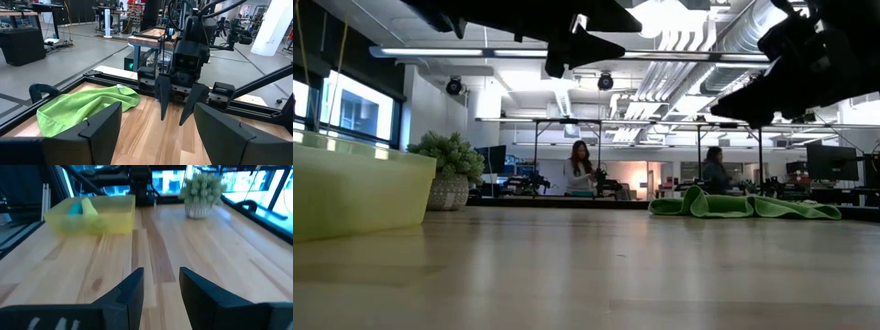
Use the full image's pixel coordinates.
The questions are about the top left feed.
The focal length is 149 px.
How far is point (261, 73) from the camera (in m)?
3.243
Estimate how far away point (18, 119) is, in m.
0.374
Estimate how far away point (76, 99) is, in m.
0.450
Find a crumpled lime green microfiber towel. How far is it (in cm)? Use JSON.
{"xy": [84, 107], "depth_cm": 40.7}
